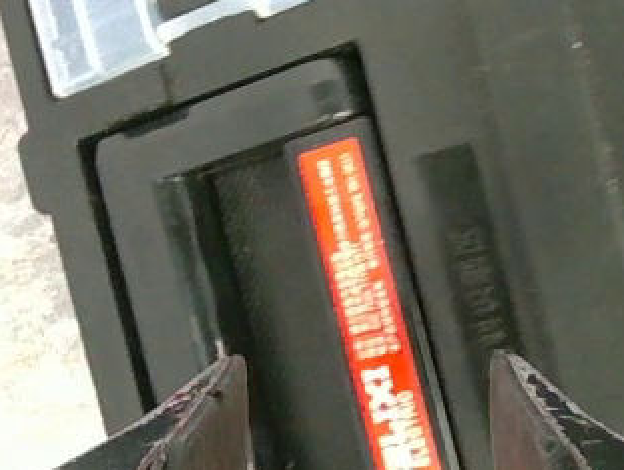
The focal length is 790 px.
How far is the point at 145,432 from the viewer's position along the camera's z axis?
10.7 centimetres

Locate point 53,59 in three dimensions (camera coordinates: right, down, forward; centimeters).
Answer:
(-6.8, -4.6, 21.6)

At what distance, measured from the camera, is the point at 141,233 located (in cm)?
20.8

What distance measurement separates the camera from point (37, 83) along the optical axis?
0.216 meters

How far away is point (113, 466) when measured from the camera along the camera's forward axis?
0.309ft

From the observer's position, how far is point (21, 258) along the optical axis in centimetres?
41.9

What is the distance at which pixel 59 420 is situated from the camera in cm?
41.4

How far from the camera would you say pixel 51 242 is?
42.0cm

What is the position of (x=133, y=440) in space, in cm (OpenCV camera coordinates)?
(-2.3, 2.7, 10.3)

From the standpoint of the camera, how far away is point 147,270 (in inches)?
8.20

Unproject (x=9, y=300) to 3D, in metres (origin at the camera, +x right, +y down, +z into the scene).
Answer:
(-0.156, 0.034, 0.418)

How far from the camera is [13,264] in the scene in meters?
0.419
